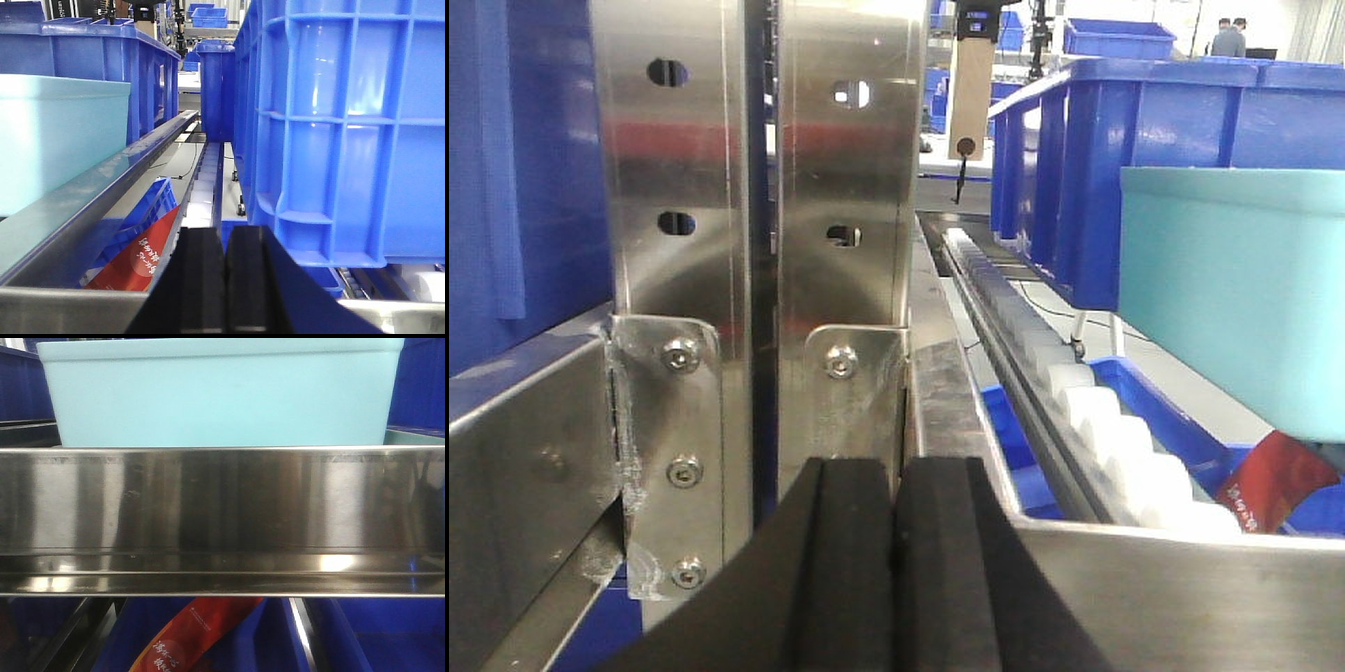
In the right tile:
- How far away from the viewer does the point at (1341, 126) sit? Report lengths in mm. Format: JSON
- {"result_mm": 470}
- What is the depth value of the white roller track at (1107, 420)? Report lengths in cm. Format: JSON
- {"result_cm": 29.7}
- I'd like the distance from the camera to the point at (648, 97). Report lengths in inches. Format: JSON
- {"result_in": 9.0}
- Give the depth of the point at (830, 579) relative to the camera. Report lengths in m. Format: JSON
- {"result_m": 0.082}
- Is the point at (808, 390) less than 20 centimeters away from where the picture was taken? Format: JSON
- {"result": false}
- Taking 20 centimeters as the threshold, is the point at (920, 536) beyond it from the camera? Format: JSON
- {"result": false}
